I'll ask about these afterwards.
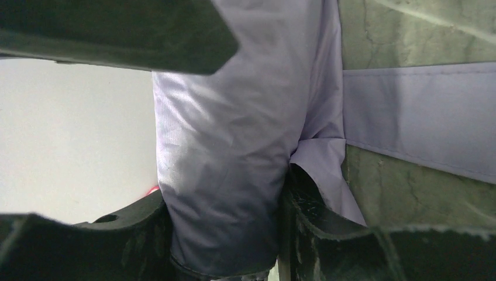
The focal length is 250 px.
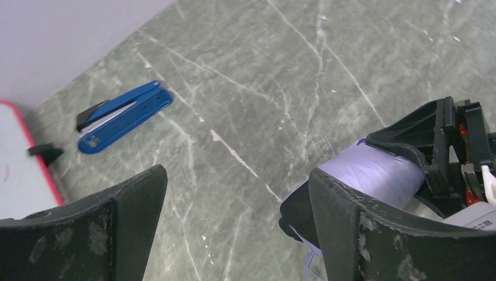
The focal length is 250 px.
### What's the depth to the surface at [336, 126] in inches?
13.2 inches

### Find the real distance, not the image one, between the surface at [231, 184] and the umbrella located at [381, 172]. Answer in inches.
7.0 inches

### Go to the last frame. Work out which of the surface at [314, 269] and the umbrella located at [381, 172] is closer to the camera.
the umbrella located at [381, 172]

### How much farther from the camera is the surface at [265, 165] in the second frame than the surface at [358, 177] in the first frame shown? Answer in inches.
9.0 inches

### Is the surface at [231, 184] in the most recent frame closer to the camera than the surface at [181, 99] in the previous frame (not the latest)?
nope

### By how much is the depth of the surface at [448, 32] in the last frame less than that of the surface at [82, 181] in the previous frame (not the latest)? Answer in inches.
7.1 inches

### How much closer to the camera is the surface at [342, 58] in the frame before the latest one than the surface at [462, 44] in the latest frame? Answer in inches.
9.6 inches

